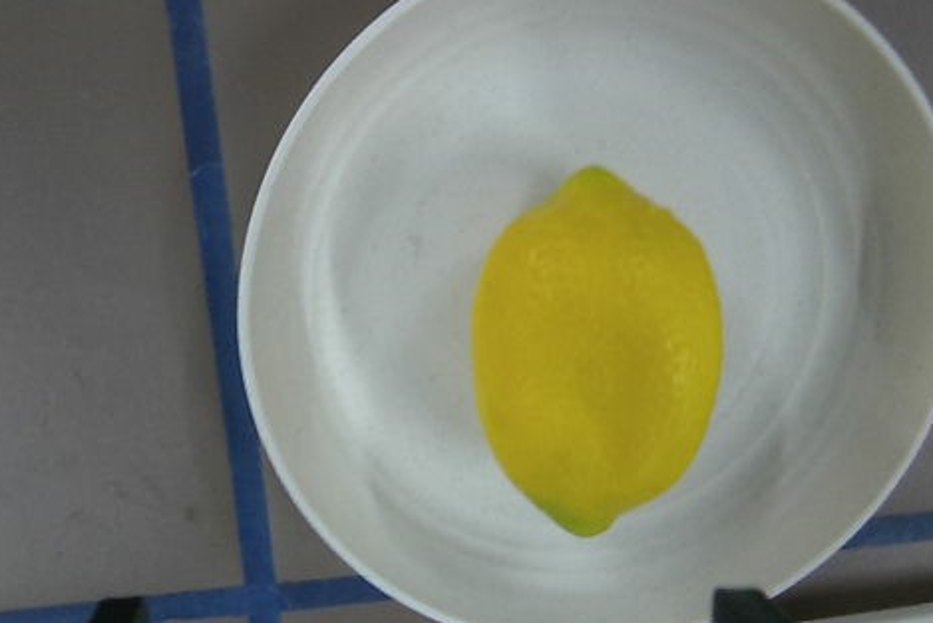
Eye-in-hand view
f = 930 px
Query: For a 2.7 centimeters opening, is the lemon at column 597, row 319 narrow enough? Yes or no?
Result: No.
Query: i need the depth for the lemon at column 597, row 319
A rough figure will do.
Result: Estimated at 21 centimeters.
